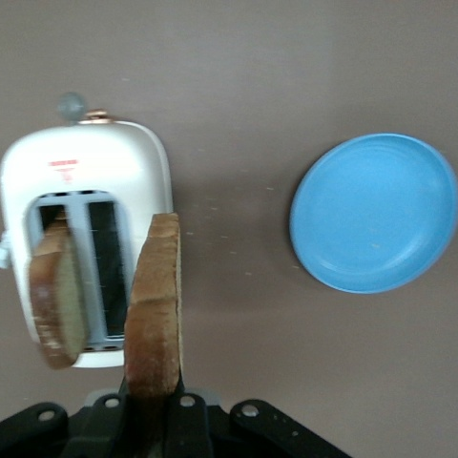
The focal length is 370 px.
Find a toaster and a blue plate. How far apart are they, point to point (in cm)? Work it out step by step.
Toaster: pixel (97, 169), depth ~ 29.4 cm
Blue plate: pixel (376, 205), depth ~ 45.9 cm
Offset in the image plane ~ 31.1 cm
Depth offset = 45.9 - 29.4 = 16.5 cm
Straight-line distance = sqrt(offset in the image plane**2 + depth offset**2) = sqrt(31.1**2 + 16.5**2) = 35.2 cm
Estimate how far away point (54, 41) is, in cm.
41.4
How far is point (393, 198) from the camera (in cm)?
45.6
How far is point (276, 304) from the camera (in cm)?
50.4
